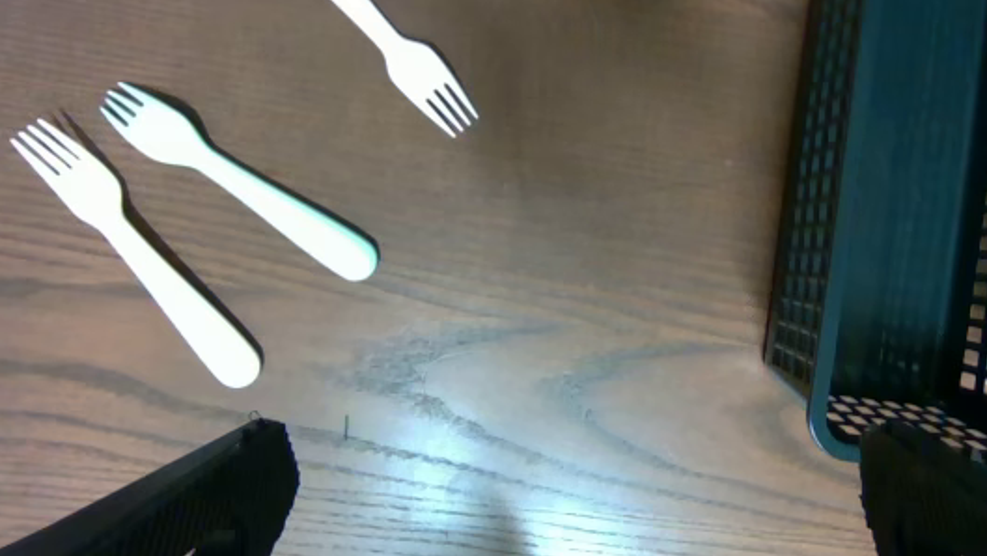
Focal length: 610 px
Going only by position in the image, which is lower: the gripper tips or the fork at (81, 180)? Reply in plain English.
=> The gripper tips are lower in the image.
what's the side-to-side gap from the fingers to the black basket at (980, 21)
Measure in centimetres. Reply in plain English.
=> Roughly 23.4 cm right.
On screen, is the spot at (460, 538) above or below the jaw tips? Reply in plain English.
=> The spot at (460, 538) appears below the jaw tips in the photo.
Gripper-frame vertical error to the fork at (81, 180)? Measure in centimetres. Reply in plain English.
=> You'd move 3.3 cm down.
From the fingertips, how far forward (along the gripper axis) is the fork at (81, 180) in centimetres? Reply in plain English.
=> It's 21.2 cm.
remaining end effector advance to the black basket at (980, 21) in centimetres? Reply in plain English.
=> Approximately 29.0 cm.
